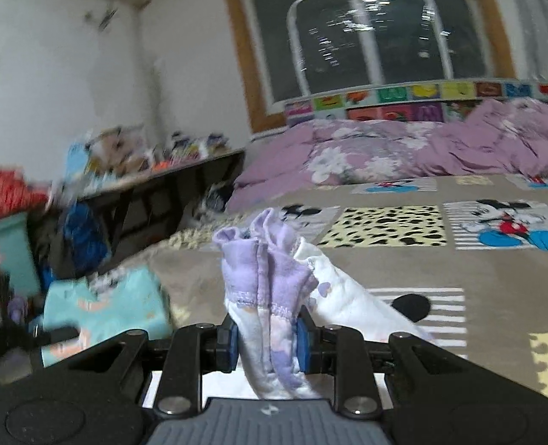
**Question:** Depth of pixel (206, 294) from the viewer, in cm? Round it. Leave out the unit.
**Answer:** 52

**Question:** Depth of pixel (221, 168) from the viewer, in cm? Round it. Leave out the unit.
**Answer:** 197

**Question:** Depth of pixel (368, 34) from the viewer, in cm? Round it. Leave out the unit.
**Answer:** 139

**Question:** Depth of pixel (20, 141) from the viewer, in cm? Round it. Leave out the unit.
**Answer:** 114

